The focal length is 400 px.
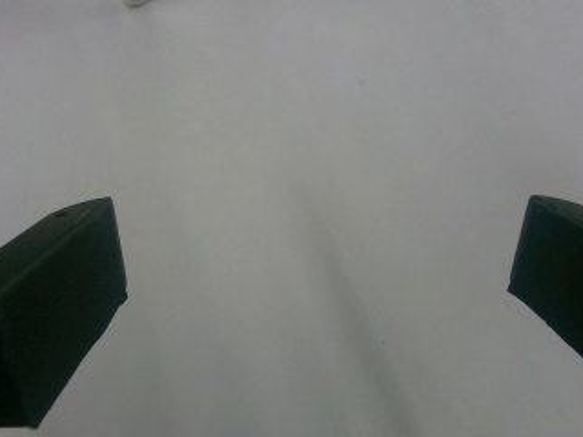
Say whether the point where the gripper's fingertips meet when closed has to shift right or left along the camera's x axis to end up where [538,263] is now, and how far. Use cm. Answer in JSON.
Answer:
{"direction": "right", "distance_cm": 4.4}

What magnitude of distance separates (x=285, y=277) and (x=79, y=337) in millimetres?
123

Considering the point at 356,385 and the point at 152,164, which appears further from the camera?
the point at 152,164

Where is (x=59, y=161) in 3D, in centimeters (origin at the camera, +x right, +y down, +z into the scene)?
(-12.3, -3.0, 20.8)

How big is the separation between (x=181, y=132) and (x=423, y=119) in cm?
13.1

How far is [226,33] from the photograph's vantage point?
23.2cm

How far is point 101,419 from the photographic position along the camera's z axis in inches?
6.72

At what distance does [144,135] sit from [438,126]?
0.158 metres

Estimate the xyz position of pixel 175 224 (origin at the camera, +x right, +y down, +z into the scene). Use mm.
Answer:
(-58, 3, 197)

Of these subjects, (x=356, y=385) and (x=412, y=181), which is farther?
(x=412, y=181)

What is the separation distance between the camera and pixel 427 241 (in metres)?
0.194

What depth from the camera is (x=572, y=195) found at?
20.0 cm

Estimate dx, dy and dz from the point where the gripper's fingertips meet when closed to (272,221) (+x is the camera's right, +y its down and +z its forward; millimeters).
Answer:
(-18, -5, 85)

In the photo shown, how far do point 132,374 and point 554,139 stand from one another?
242 mm

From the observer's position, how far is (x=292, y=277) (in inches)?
7.43

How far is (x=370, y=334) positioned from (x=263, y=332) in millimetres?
49

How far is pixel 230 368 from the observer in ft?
0.580

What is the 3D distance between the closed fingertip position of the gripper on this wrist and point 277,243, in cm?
8.3

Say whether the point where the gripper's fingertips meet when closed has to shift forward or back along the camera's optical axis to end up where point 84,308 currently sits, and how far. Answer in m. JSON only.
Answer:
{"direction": "back", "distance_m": 0.040}

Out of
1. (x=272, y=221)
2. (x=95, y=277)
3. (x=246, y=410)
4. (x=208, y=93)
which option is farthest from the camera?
(x=208, y=93)

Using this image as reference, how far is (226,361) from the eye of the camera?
0.178m

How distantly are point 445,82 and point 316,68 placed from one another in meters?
0.073

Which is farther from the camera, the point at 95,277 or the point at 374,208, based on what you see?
the point at 374,208

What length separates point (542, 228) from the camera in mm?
81

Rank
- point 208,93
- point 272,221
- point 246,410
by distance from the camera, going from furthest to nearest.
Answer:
point 208,93
point 272,221
point 246,410

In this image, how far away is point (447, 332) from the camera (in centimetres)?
18.1

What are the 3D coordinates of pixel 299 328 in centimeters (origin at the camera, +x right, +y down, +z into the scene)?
(0.4, 5.1, 18.2)
